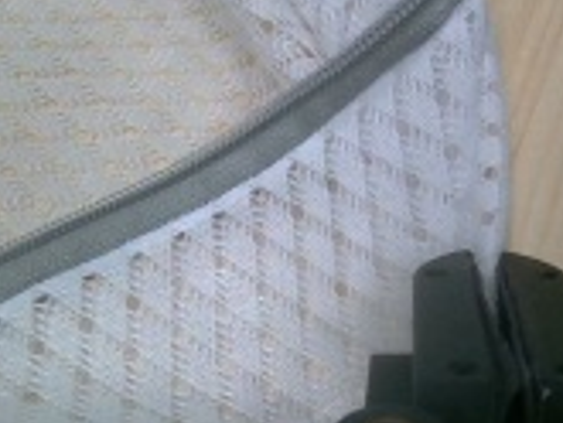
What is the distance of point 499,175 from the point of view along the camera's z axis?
0.119m

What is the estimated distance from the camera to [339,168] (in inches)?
4.73

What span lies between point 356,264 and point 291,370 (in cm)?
1.9

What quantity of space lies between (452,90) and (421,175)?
0.021 metres

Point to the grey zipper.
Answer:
(206,175)

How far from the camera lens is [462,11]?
0.456 feet

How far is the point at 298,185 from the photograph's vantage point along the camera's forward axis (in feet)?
0.392

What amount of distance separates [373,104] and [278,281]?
0.035 meters

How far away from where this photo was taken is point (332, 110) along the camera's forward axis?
0.125m

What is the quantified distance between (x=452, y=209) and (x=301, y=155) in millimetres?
26

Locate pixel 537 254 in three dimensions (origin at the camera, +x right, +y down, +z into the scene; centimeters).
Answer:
(4.3, 0.7, 11.9)

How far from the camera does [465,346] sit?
0.078m

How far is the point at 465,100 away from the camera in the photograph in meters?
0.131

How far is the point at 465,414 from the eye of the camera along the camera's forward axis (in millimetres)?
71

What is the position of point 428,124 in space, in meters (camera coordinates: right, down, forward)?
(0.024, -0.014, 0.120)
